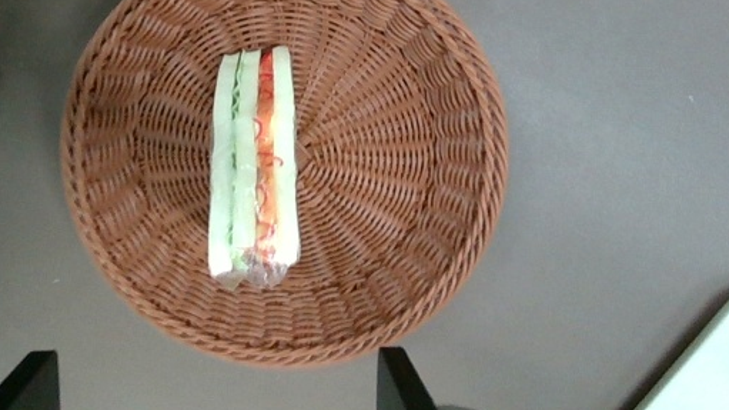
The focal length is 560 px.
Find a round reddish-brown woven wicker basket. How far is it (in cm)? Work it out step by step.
Location: (407, 147)
Endpoints: (62, 150), (507, 150)
Span in the image = 507 - 62 = 445 px
Real span ≈ 29.0 cm
Depth = focal length × real span / span in the image = 560 × 29.0 / 445 = 36.5 cm
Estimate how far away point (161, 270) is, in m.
0.406
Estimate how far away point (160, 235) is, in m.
0.416
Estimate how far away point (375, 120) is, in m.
0.391
